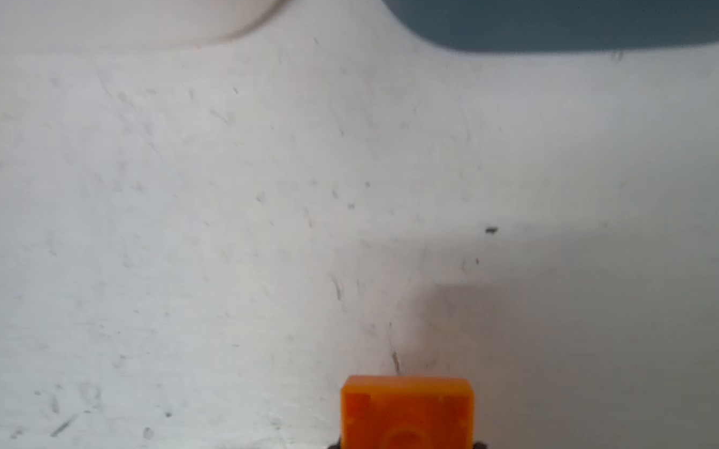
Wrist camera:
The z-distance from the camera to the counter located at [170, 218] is 0.139 m.
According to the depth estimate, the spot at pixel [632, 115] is 0.114 m from the camera.
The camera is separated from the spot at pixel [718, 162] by 0.106 m.
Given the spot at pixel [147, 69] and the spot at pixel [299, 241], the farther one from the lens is the spot at pixel [147, 69].
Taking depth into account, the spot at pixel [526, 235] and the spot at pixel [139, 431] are 0.147 m apart.
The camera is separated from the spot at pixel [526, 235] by 0.115 m.
